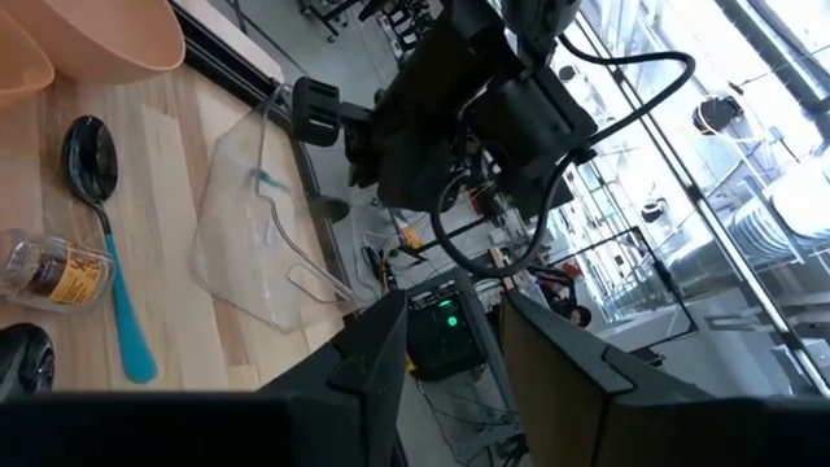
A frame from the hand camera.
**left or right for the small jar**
left

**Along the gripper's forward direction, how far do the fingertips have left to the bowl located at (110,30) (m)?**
about 0.317 meters

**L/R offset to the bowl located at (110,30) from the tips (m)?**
left by 0.283 meters

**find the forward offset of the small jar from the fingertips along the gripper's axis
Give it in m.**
about 0.120 meters

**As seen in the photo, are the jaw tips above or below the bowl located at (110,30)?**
below

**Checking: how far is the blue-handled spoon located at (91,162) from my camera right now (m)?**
about 0.312 meters

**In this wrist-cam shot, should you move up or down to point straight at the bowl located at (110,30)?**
up

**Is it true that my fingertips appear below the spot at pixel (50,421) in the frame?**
no

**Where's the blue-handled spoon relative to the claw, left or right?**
left

